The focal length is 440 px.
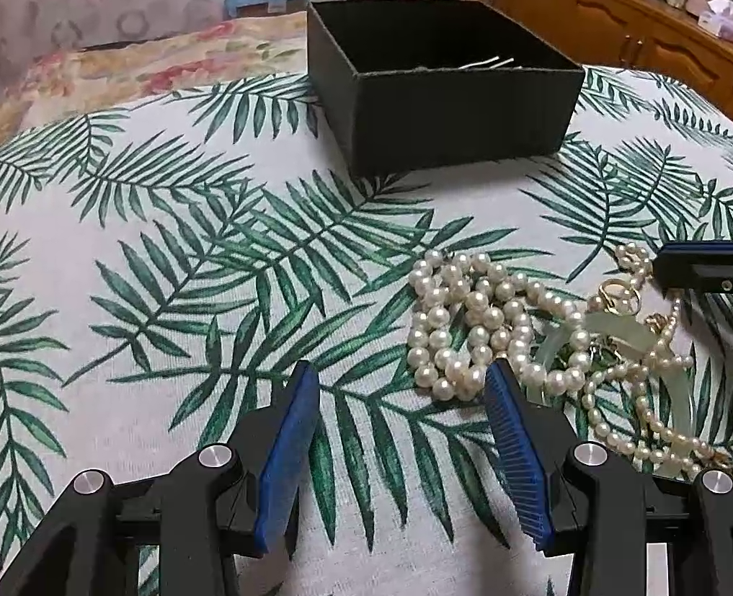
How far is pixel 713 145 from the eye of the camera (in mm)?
271

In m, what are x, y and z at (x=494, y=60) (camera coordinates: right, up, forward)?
(0.086, 0.163, 0.264)

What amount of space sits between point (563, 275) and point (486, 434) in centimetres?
8.3

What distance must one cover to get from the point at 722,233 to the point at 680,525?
0.228 meters

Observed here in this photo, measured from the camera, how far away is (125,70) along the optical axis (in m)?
0.962

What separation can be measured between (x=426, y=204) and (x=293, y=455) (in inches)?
5.62

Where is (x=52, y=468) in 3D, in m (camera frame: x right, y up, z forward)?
(-0.111, -0.062, 0.119)

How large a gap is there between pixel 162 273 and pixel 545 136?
20.8cm

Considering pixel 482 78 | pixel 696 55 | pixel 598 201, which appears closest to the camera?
pixel 482 78

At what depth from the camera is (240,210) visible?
0.646 ft

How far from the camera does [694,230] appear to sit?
0.663 ft

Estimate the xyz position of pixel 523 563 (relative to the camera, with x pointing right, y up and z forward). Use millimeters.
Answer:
(45, -81, 111)

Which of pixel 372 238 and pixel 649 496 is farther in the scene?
pixel 372 238

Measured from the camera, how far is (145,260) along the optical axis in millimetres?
177

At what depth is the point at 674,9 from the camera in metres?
1.023

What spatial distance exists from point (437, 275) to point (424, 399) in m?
0.054

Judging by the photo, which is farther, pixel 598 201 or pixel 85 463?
pixel 598 201

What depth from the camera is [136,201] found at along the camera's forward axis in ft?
0.655

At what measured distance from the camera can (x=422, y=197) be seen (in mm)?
207

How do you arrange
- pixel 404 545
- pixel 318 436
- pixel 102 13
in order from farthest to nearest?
1. pixel 102 13
2. pixel 318 436
3. pixel 404 545

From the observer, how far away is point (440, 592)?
0.106m

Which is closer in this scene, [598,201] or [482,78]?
[482,78]

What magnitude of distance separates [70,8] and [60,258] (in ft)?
6.648
